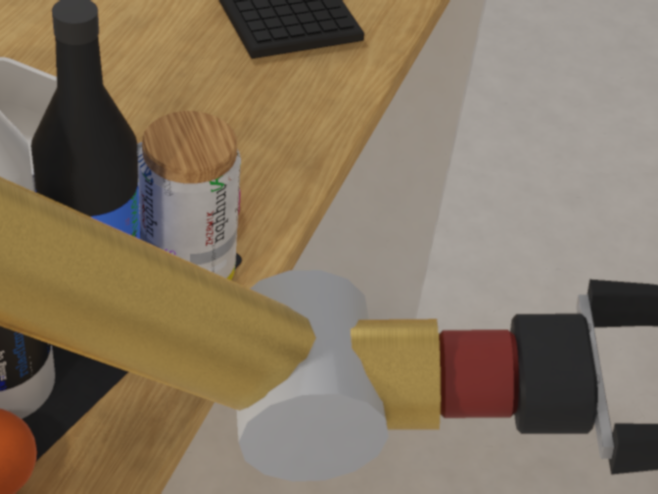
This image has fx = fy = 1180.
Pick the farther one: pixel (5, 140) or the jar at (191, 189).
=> the jar at (191, 189)
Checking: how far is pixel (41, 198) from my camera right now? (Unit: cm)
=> 50.7 centimetres
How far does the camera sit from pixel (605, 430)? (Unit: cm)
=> 59.5 centimetres
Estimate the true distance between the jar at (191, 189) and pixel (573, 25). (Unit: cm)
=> 212.5 centimetres
